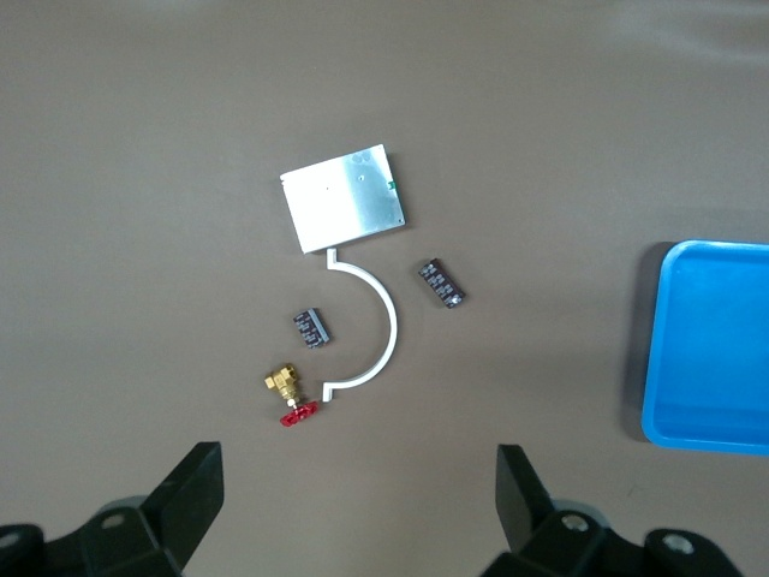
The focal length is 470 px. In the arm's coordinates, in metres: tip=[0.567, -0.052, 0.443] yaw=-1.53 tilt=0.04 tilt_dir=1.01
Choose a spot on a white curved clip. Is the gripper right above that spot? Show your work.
White curved clip: at (332, 263)
Going straight down, the gripper lands at: (391, 320)
Offset right in the image ≈ -0.073 m
Offset up in the image ≈ 0.072 m
Image right, in the arm's axes = (cos(yaw), sin(yaw)) = (cos(-1.53), sin(-1.53)) = (0.041, -0.999)
Image up, in the arm's axes = (-sin(yaw), cos(yaw)) = (0.999, 0.041)
Move = offset right × image right + offset up × image up = -0.073 × (0.041, -0.999) + 0.072 × (0.999, 0.041) = (0.069, 0.076) m
New position = tip + move = (0.567, -0.052) + (0.069, 0.076) = (0.636, 0.024) m
Distance to move = √(0.069² + 0.076²) = 0.103 m
Lined up (within 0.02 m)? 0.103 ≥ 0.02, so no
